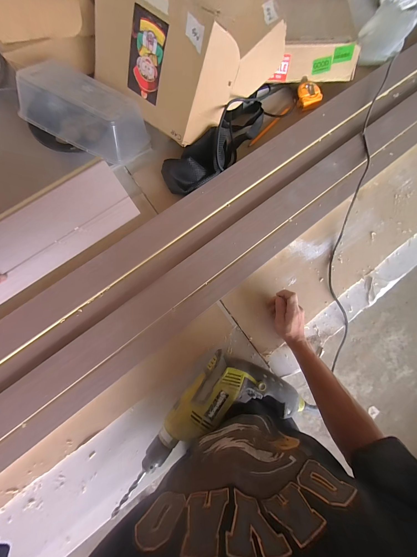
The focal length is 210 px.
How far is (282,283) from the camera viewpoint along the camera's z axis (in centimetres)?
52.1

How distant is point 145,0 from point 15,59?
0.343m

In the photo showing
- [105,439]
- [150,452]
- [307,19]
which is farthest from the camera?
[307,19]

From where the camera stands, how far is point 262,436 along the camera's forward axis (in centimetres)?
33.6

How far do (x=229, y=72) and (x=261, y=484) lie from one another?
662 millimetres

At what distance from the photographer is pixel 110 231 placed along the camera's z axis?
0.446 metres

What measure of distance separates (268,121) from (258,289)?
0.474 meters

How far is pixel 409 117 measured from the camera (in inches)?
23.20

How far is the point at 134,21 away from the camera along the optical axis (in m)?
0.400

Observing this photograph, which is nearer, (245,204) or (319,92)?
(245,204)

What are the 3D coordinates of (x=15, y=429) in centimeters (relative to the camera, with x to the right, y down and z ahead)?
(-37.0, 28.9, 40.1)

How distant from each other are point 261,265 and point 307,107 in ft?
1.535

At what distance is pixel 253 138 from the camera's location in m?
0.562

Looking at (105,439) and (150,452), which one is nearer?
(150,452)

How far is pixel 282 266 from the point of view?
0.526 meters

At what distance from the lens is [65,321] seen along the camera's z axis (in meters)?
0.441

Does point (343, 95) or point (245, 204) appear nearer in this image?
point (245, 204)

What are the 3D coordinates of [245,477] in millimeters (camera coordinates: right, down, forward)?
(46, 247, 260)

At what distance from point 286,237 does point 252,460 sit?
17.21 inches

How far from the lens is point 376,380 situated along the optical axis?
4.665 ft

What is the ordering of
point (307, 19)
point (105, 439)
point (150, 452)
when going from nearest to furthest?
point (150, 452) < point (105, 439) < point (307, 19)

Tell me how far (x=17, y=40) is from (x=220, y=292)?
0.710 meters

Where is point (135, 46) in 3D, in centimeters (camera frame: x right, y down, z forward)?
(-14.8, -46.8, 42.3)
